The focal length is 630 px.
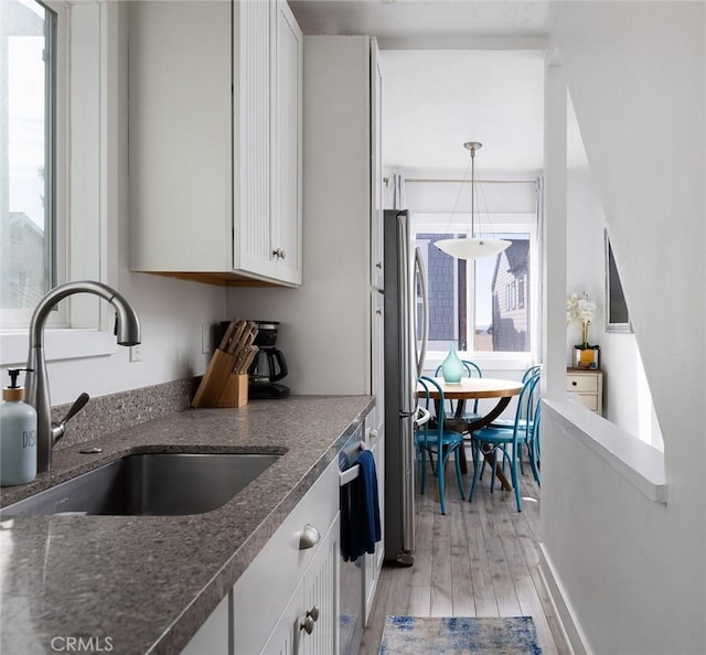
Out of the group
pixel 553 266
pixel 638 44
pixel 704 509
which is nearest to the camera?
pixel 704 509

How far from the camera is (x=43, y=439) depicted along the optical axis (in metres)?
1.24

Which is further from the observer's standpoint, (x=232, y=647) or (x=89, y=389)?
(x=89, y=389)

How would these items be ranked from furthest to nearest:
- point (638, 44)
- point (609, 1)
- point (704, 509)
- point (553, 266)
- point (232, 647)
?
point (553, 266) → point (609, 1) → point (638, 44) → point (704, 509) → point (232, 647)

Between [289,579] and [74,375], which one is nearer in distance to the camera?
[289,579]

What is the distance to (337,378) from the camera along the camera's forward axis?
2760 mm

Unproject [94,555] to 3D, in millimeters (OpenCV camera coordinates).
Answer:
(-322, 283, 784)

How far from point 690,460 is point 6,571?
1144mm

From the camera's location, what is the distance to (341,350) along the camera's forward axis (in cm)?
277

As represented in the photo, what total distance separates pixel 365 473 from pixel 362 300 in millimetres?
1022

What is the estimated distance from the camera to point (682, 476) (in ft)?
4.08

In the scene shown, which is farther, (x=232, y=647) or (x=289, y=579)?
(x=289, y=579)

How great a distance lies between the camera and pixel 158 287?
207 centimetres

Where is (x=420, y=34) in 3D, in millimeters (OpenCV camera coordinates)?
(330, -1425, 3066)

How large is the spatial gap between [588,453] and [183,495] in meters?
1.33

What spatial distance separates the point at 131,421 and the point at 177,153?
799 millimetres

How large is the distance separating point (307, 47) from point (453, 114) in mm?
1751

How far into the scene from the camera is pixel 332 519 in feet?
5.33

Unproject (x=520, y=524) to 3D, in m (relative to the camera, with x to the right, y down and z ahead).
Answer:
(1.03, 1.21, 3.88)

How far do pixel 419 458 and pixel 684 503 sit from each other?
13.2ft

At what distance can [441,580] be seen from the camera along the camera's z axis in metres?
3.02

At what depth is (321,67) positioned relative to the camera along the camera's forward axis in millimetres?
2789

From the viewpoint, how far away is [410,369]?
10.3 ft
